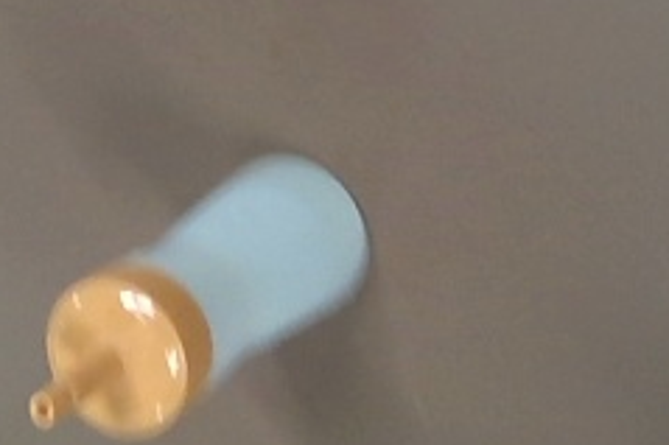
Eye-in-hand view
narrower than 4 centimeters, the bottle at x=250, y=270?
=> No.
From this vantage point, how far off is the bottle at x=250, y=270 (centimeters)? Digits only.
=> 39.4
